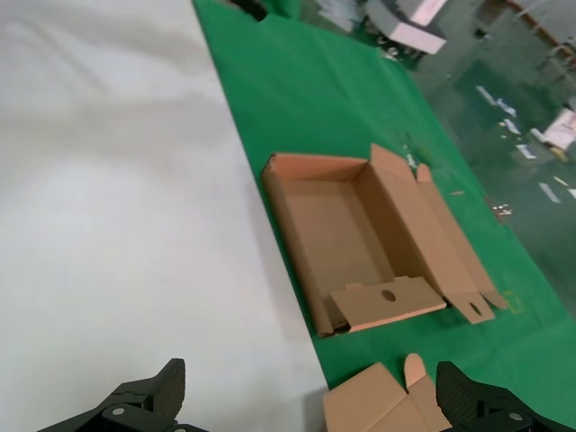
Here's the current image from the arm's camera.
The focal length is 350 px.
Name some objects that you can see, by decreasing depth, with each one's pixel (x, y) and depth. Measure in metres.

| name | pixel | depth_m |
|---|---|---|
| open cardboard box | [371, 243] | 0.545 |
| open cardboard box | [373, 400] | 0.371 |

